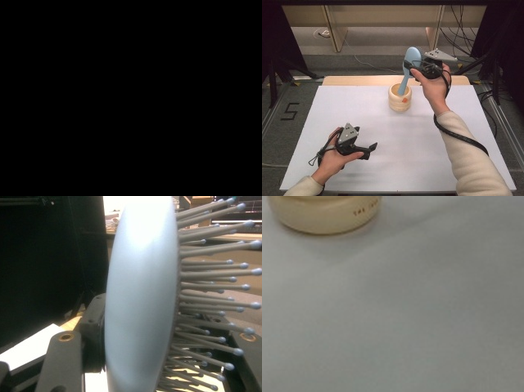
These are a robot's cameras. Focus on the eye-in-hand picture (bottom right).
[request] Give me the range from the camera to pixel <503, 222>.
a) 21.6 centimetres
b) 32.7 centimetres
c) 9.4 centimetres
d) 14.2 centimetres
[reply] b)
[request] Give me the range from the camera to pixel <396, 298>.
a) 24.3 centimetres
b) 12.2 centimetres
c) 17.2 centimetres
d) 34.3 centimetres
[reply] a)
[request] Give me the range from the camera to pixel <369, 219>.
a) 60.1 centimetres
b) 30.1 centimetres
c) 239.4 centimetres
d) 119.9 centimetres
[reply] b)
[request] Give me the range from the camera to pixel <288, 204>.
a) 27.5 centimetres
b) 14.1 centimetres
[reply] a)
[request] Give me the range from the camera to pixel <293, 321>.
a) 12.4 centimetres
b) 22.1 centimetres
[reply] b)
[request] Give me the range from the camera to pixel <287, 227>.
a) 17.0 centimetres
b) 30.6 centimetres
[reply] b)
